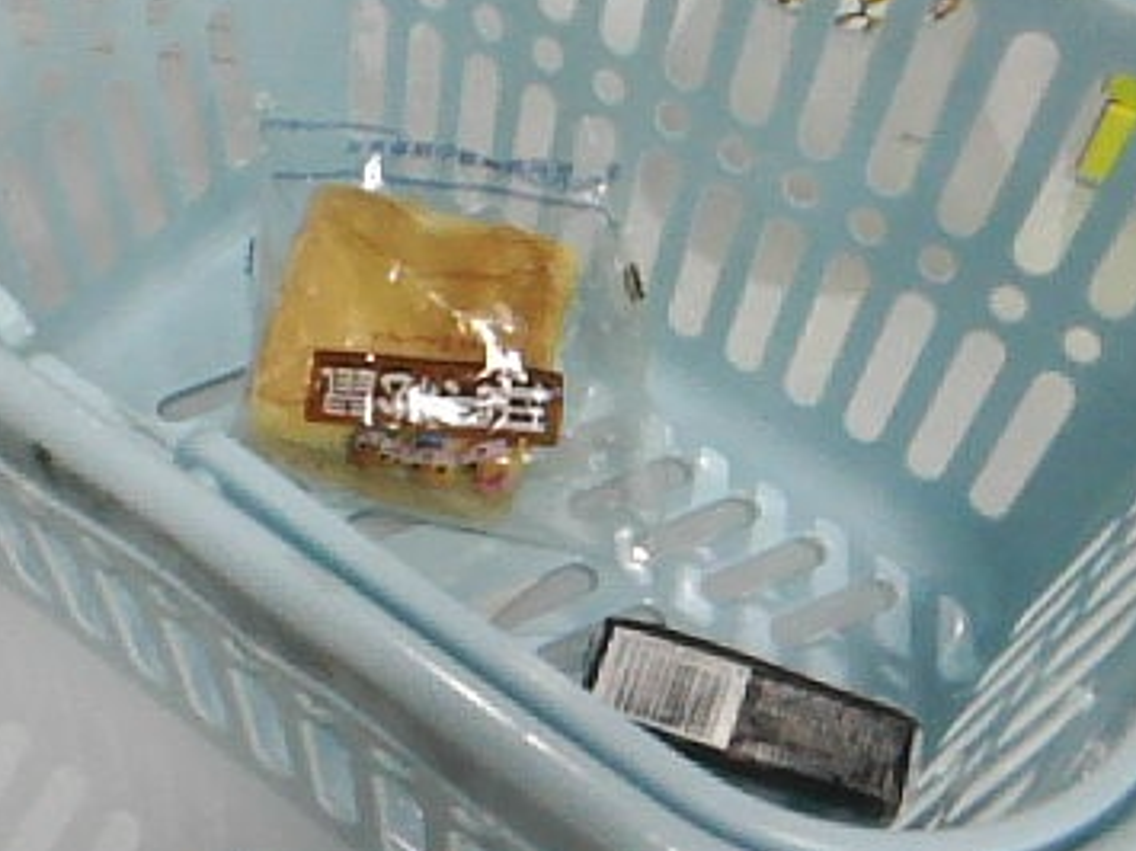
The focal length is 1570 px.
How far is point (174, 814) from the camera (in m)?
0.389
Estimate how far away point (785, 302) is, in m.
0.409
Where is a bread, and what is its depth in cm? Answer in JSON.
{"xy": [414, 347], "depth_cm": 39.4}
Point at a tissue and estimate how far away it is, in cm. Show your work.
Location: (750, 718)
Opposite edges: (591, 663), (911, 776)
Size in pixels = √((911 - 591)² + (776 - 663)²) = 339 px
Real size ≈ 7.3 cm
Depth = focal length · real size / size in pixels = 1570 · 7.3 / 339 = 33.8 cm
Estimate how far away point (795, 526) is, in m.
0.435
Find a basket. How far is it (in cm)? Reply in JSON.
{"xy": [427, 692], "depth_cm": 20.4}
